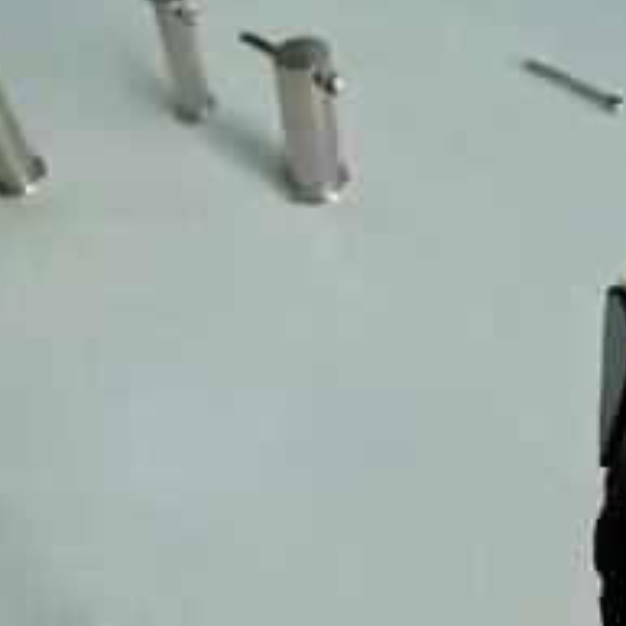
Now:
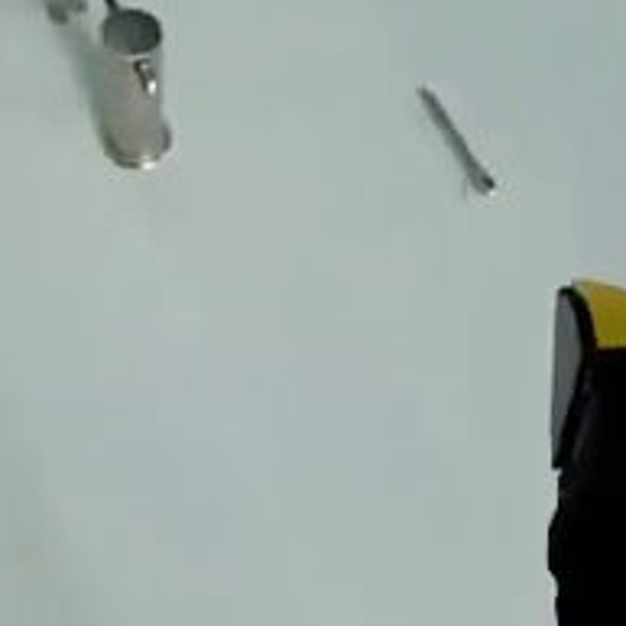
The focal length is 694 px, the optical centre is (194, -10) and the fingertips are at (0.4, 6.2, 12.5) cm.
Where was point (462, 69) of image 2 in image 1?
[546, 37]
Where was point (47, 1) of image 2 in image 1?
[174, 107]
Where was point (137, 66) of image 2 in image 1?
[317, 77]
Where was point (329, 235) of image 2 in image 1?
[513, 186]
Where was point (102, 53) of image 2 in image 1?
[263, 101]
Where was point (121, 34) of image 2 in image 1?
[295, 53]
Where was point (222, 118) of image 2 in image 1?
[382, 134]
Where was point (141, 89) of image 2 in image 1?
[322, 109]
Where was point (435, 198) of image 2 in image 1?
[578, 132]
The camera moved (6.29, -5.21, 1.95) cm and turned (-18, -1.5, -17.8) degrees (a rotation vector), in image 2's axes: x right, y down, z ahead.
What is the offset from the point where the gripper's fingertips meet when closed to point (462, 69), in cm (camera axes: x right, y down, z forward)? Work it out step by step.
In image 1: (546, 37)
Lens distortion: too large to triangulate
Depth ≈ 28.1 cm
Right of the camera ≈ 11.5 cm
Down from the camera ≈ 3.4 cm
From the fingertips = (right, down, depth) − fingertips = (11.5, 3.4, 28.1) − (0.4, 6.2, 12.5) = (11.1, -2.8, 15.6) cm
If I closed now, would that point be between the fingertips? no
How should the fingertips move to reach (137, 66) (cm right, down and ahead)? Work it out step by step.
In image 1: (317, 77)
Lens distortion: small
Corrected for the turn = (317, 77) rotated by (18, 1.5, 17.8) degrees = (337, -103)
Shift in x = 337 − 137 = 200 px
Pixels from centre = 337 − 194 = 143 px
Depth = (focal length × move right − pixels from centre × move ahead) ÷ shift = (694 × 6.29 − 143 × 1.95) ÷ 200 = (4365.26 − 278.85) ÷ 200 = 4086.41 ÷ 200 = 20.4 cm
Right of the camera = (x − centre x) × depth ÷ focal length = (137 − 194) × 20.4 ÷ 694 = -1.7 cm
Down from the camera = (y − centre y) × depth ÷ focal length = (66 − (-10)) × 20.4 ÷ 694 = 2.2 cm
From the fingertips = (right, down, depth) − fingertips = (-1.7, 2.2, 20.4) − (0.4, 6.2, 12.5) = (-2.1, -4.0, 7.9) cm
If I closed now, would that point be between the fingertips? no
